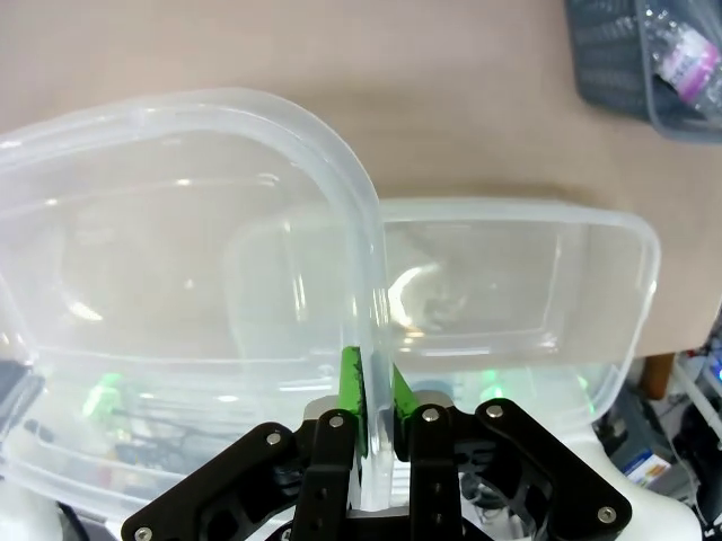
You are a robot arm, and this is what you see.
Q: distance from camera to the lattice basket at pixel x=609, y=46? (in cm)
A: 21.7 centimeters
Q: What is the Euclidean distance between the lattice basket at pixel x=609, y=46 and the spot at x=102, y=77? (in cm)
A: 42.5 centimeters
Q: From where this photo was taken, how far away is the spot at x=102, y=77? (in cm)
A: 29.5 centimeters
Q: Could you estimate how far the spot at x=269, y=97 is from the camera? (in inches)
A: 11.9 inches
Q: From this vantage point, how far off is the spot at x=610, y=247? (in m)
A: 0.355 meters
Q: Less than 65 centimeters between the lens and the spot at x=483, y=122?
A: yes
